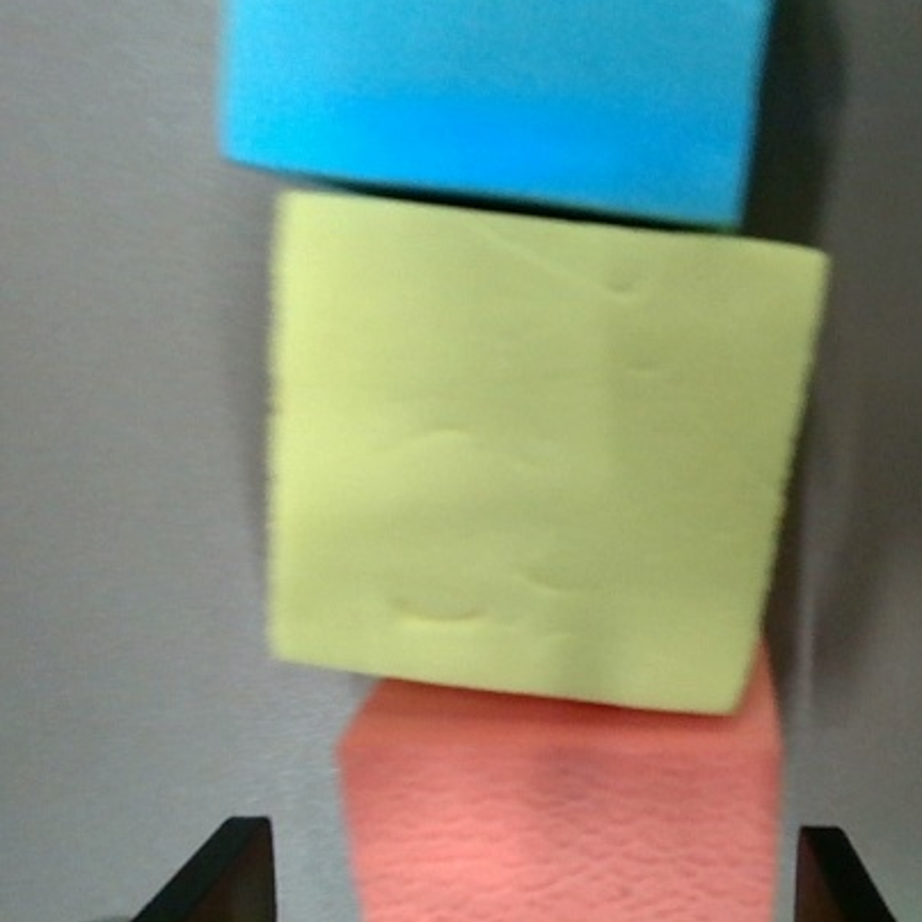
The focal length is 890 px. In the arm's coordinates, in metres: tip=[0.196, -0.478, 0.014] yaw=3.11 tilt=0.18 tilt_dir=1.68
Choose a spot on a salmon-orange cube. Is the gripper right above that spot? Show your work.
Salmon-orange cube: at (561, 870)
Where the gripper would land: (537, 871)
Gap right in the picture ~ 0.006 m
Gap up in the picture ~ 0.030 m
Picture right, in the arm's axes = (cos(yaw), sin(yaw)) = (cos(3.11), sin(3.11)) = (-1.000, 0.032)
Picture up, in the arm's axes = (-sin(yaw), cos(yaw)) = (-0.032, -1.000)
Move = gap right * picture right + gap up * picture up = 0.006 * (-1.000, 0.032) + 0.030 * (-0.032, -1.000) = (-0.007, -0.030) m
Target = tip + move = (0.196, -0.478) + (-0.007, -0.030) = (0.189, -0.508) m
Length of the move = sqrt((-0.007)**2 + (-0.030)**2) = 0.031 m
Lined up (within 0.02 m)? 0.031 >= 0.02, so no
